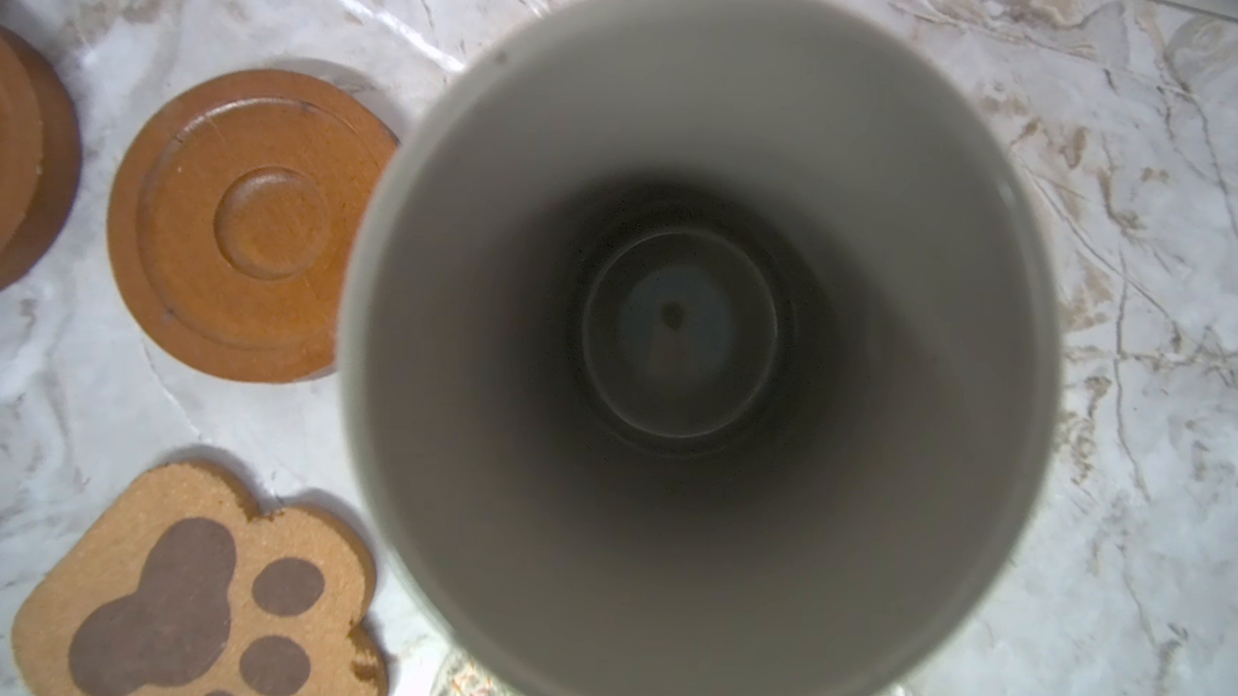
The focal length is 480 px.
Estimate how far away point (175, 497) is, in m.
0.174
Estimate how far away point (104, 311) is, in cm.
18.2
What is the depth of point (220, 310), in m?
0.176
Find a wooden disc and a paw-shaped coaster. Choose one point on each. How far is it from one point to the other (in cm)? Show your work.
Wooden disc: at (250, 170), depth ≈ 18.0 cm
Paw-shaped coaster: at (188, 632), depth ≈ 17.2 cm
Offset across the image ≈ 15.7 cm
Depth offset = 18.0 - 17.2 = 0.8 cm
Distance = √(offset across the image² + depth offset²) = √(15.7² + 0.8²) = 15.7 cm
